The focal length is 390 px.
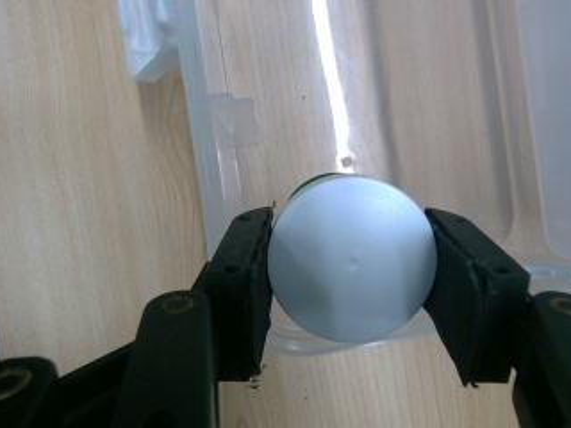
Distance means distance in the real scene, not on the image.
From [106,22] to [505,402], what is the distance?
0.353 m

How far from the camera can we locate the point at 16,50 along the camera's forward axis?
0.790 feet

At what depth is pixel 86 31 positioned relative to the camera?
0.241 metres

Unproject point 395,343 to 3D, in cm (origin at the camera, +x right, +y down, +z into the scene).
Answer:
(7.2, 8.4, 24.8)

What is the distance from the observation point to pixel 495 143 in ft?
0.811

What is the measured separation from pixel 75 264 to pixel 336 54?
0.676ft

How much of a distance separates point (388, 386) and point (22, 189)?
0.257m

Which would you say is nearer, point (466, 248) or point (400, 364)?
point (466, 248)

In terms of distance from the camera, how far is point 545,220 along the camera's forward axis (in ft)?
0.818

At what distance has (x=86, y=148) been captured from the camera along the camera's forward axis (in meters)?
0.242

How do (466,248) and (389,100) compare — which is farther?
(389,100)

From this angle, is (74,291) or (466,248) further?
(74,291)

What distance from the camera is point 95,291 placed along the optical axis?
243 mm

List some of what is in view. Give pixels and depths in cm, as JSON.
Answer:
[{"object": "white-capped container", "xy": [350, 275], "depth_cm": 8.8}]

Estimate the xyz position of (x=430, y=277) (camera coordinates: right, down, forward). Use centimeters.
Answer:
(3.4, 1.5, 8.9)

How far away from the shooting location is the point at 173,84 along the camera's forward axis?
0.242m

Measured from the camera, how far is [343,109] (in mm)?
244

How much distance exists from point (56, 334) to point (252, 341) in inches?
8.60
